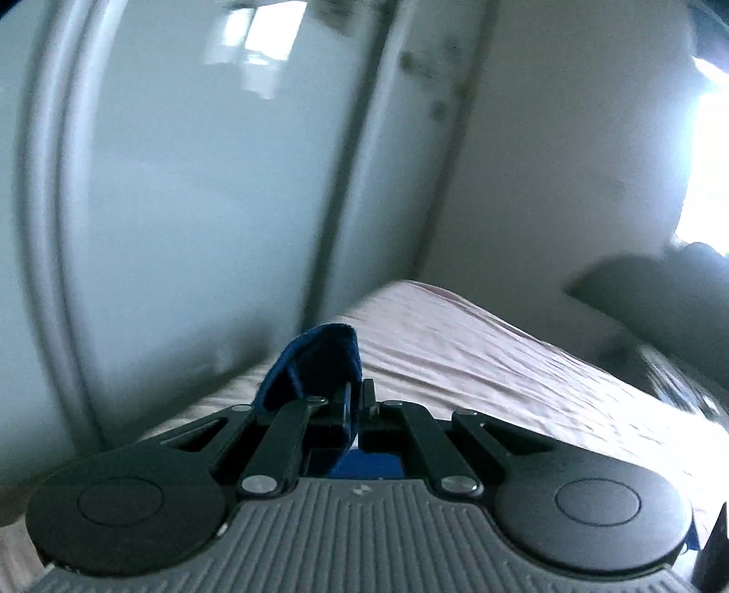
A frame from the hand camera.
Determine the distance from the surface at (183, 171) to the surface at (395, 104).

Approximately 68.3 cm

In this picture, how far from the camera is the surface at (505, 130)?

Approximately 131.1 cm

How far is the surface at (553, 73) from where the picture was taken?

Approximately 109.2 cm

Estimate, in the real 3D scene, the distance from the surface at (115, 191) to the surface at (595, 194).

Approximately 165.5 cm

